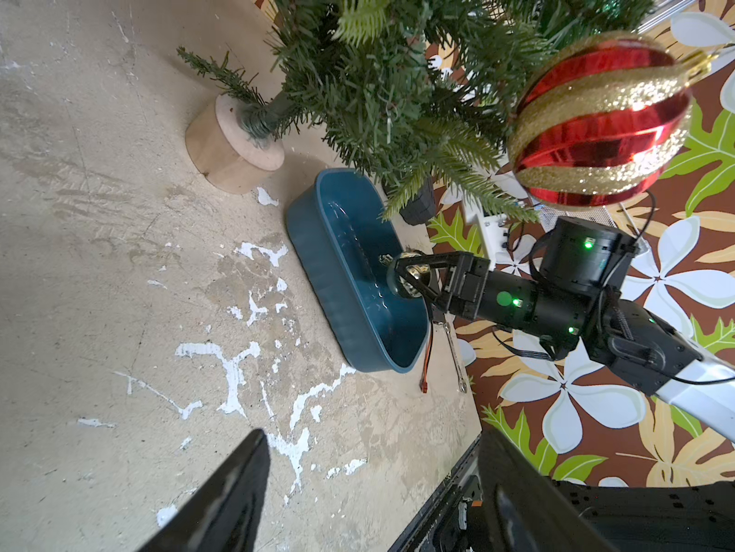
(1) Where does the blue plastic tub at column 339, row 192 sit, left or right, with respect to the gripper?
Solution: left
(2) How far is the blue plastic tub in front of your fingers, counting only the direction they point (cm)?
Solution: 38.4 centimetres
